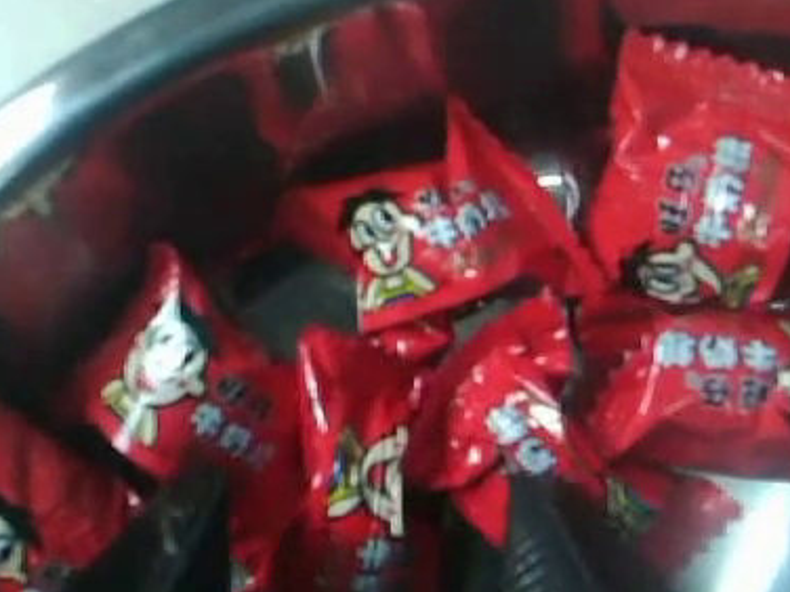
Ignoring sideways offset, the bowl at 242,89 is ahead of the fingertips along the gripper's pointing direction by 0.6 inches.
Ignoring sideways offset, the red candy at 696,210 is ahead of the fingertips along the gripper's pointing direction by 0.7 inches.
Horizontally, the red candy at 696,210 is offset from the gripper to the right.
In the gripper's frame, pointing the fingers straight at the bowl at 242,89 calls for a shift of 0.6 inches to the left and 2.0 inches up.
